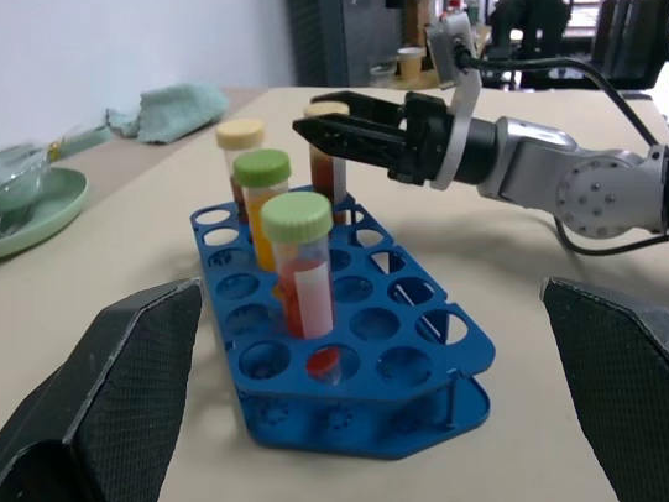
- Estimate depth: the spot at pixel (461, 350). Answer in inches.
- About 9.8 inches
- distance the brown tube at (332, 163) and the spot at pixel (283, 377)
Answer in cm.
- About 18.1 centimeters
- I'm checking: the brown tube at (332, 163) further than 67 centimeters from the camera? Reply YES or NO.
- NO
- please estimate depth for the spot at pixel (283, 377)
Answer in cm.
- About 24.5 centimeters
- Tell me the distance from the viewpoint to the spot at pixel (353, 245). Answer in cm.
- About 36.0 centimeters
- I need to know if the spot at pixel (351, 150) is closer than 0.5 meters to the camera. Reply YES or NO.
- YES
